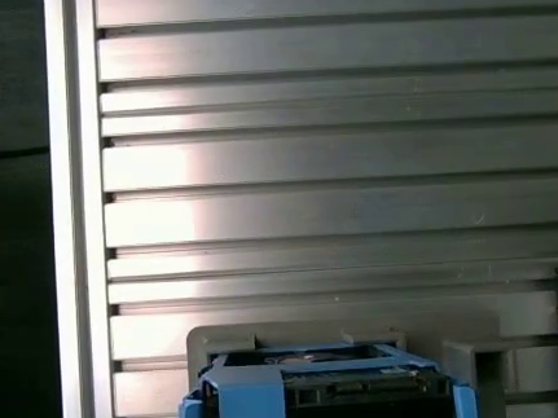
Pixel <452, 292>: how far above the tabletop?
0.000 metres
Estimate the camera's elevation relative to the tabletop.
0.357 metres
